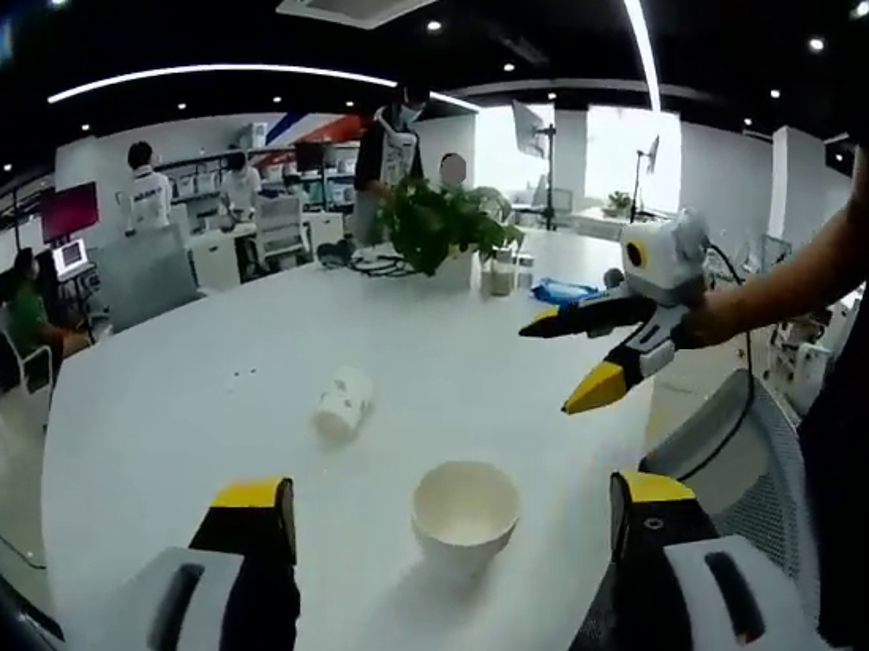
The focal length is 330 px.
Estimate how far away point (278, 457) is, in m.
0.352
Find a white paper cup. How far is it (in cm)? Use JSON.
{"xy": [465, 517], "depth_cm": 19.4}
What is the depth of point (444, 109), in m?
5.602
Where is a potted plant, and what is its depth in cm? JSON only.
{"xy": [436, 228], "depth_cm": 76.4}
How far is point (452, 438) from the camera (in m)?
0.402
